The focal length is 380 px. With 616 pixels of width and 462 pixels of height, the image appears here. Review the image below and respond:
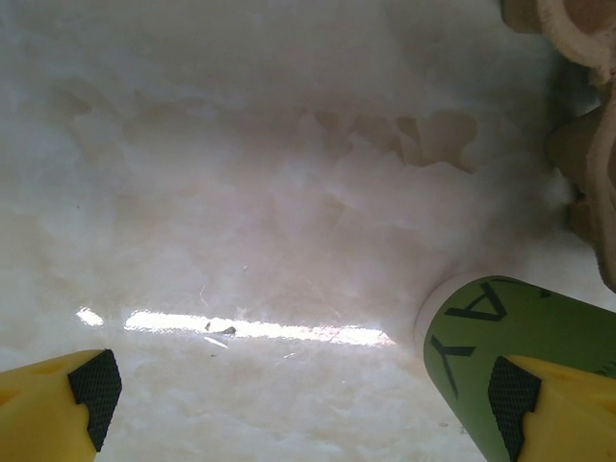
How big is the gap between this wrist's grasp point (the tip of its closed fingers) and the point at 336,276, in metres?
0.085

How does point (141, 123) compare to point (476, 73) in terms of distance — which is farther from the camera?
point (476, 73)

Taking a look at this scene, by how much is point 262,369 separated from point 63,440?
0.111m

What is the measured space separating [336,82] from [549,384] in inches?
4.98

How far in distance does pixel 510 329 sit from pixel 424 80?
10.7 cm

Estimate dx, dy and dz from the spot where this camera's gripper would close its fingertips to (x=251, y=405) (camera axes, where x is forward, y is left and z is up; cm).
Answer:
(9.0, 2.5, -4.9)

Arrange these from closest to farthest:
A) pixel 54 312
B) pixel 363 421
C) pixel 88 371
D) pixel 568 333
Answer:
pixel 88 371 < pixel 568 333 < pixel 54 312 < pixel 363 421

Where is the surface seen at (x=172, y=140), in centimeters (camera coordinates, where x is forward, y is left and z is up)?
(14.7, 5.0, 3.7)

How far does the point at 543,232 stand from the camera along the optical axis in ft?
0.640

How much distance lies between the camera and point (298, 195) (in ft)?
0.534

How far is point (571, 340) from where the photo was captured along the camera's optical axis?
0.393 feet

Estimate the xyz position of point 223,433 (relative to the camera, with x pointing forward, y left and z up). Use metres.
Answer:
(0.184, 0.038, -0.098)

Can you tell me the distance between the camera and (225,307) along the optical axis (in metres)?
0.168

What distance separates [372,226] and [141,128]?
0.105 metres

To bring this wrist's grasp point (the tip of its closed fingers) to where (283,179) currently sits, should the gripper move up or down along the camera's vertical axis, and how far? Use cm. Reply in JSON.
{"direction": "up", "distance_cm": 5.7}

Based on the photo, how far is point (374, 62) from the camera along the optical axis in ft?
0.510

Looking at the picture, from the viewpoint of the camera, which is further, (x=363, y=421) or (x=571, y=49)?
(x=363, y=421)

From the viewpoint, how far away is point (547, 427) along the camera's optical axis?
7.4cm

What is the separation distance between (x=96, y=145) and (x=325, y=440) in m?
0.177

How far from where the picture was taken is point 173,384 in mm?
172

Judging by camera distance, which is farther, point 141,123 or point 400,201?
point 400,201

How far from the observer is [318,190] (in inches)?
6.45

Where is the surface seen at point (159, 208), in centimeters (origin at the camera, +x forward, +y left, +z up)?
(15.2, 5.7, 1.0)

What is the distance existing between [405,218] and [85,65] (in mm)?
143

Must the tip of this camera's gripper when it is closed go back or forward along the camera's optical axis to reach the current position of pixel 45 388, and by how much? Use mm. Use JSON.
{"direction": "back", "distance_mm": 23}

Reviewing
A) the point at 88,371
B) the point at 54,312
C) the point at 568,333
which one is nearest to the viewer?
the point at 88,371

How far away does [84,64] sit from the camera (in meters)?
0.134
